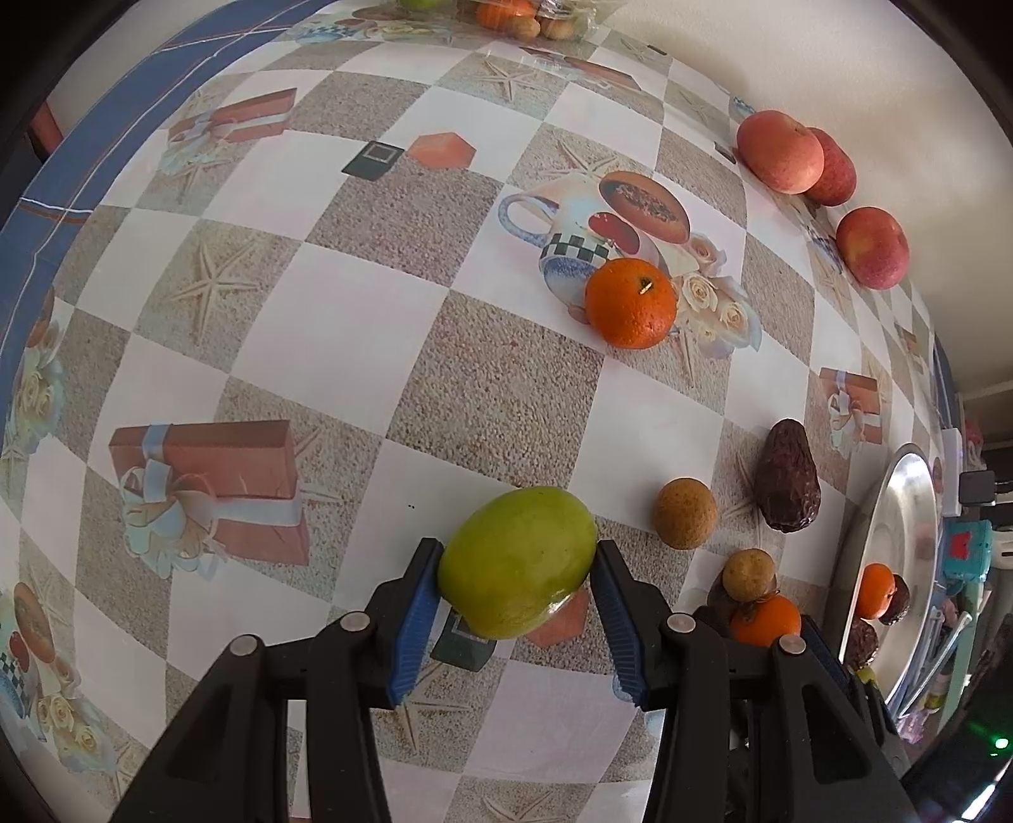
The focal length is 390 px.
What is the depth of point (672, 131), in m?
0.178
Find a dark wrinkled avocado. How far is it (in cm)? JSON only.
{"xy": [786, 484], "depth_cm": 13.6}
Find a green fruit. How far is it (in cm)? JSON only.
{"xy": [522, 552], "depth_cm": 9.9}
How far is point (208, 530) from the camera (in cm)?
10.6
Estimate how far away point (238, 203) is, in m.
0.117
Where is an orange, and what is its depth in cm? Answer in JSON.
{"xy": [631, 301], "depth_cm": 12.4}
